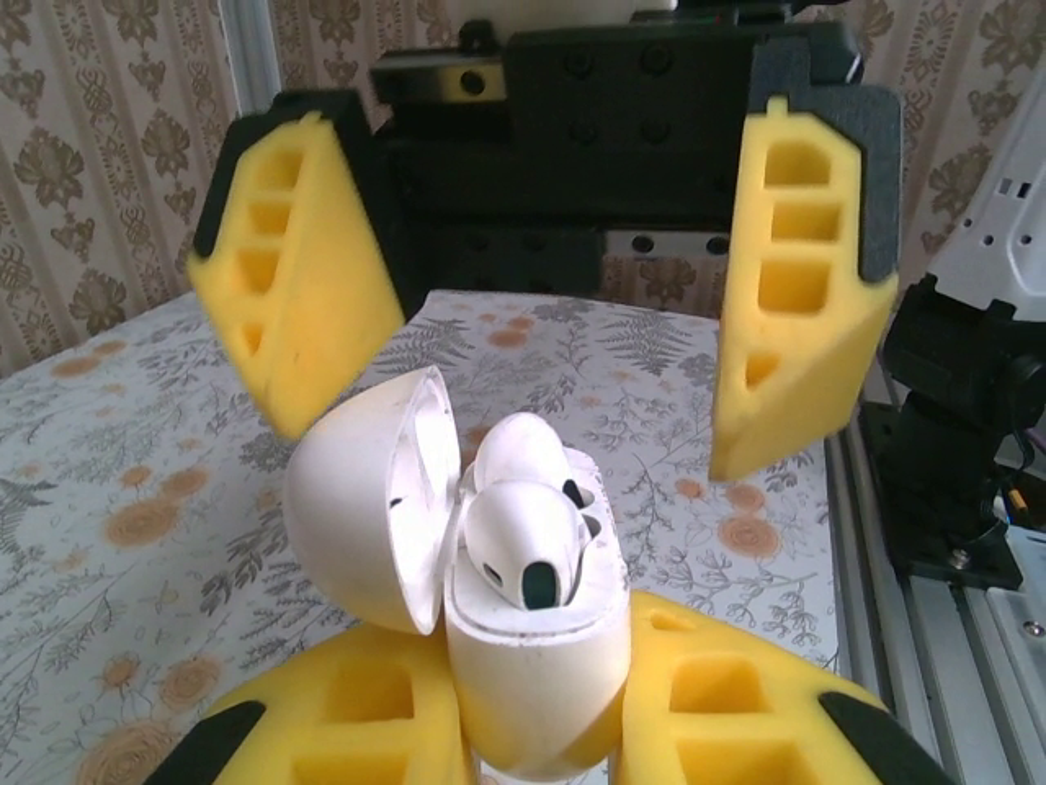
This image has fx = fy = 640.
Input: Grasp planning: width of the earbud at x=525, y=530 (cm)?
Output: 1.3 cm
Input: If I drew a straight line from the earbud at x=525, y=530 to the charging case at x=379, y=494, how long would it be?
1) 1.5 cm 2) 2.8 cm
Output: 1
